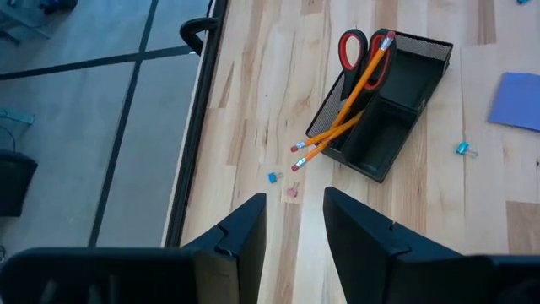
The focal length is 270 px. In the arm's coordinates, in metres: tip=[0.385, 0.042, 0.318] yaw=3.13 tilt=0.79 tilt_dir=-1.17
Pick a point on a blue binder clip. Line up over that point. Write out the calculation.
Blue binder clip: at (464, 151)
Where the gripper would land: (363, 241)
Error right in the image ≈ 0.145 m
Error up in the image ≈ 0.112 m
Image right, in the arm's axes = (cos(yaw), sin(yaw)) = (cos(3.13), sin(3.13)) = (-1.000, 0.012)
Image up, in the arm's axes = (-sin(yaw), cos(yaw)) = (-0.012, -1.000)
Move = error right × image right + error up × image up = 0.145 × (-1.000, 0.012) + 0.112 × (-0.012, -1.000) = (-0.146, -0.110) m
New position = tip + move = (0.385, 0.042) + (-0.146, -0.110) = (0.239, -0.068) m
Distance to move = √((-0.146)² + (-0.110)²) = 0.183 m
Lined up before the move (within 0.02 m)? 0.183 ≥ 0.02, so no
